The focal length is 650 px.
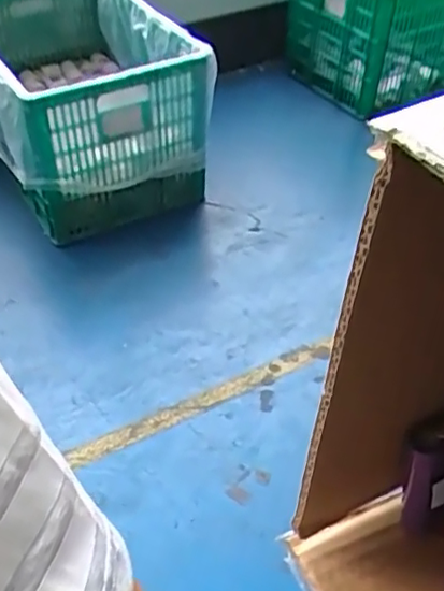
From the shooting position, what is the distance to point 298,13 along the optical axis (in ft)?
6.995

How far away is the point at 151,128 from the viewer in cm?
155.5

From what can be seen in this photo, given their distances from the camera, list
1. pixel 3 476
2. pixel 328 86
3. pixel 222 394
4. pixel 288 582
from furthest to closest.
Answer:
pixel 328 86
pixel 222 394
pixel 288 582
pixel 3 476

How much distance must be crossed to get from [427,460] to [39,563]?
0.166 m

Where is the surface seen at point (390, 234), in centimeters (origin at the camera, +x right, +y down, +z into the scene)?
(5.8, -2.1, 22.9)

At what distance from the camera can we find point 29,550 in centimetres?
18.7

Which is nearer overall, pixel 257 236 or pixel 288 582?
pixel 288 582

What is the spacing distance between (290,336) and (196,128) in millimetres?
566

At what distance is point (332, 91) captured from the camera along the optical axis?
6.890ft

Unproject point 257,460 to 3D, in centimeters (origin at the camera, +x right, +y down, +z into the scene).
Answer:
(6.5, 30.3, 118.1)

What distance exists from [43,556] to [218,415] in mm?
1080

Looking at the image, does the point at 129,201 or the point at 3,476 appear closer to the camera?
the point at 3,476

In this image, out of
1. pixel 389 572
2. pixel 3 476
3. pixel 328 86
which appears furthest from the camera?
pixel 328 86

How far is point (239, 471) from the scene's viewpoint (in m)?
1.177

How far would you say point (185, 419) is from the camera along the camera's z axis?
124.3cm

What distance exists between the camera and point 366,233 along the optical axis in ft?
0.609

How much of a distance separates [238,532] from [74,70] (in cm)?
140.7

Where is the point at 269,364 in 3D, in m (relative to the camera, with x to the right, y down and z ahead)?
(0.099, 0.146, 1.359)

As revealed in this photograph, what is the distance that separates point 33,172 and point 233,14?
1.337 meters

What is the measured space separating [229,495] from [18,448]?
1008 millimetres

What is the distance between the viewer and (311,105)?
2.076 m

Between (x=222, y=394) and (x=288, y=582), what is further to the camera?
(x=222, y=394)

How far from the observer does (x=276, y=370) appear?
1354 millimetres
